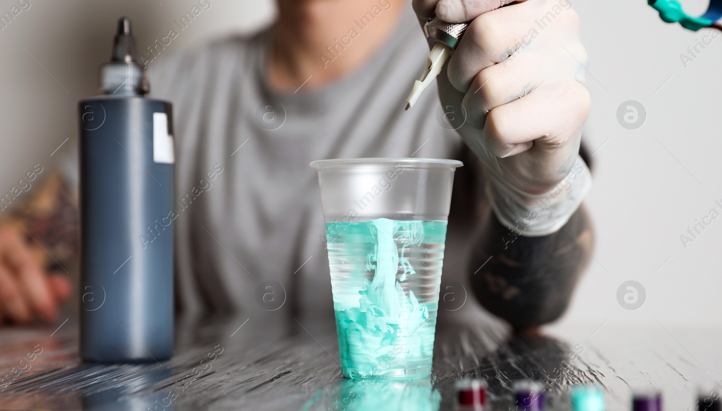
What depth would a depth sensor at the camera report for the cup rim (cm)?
Somewhere near 34.5 cm.
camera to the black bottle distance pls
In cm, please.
That's 40.0 cm.
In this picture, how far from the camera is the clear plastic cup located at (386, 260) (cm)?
35.0 cm.
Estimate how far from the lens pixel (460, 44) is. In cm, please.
It's about 36.6 cm away.
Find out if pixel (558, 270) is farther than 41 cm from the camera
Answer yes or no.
Yes.
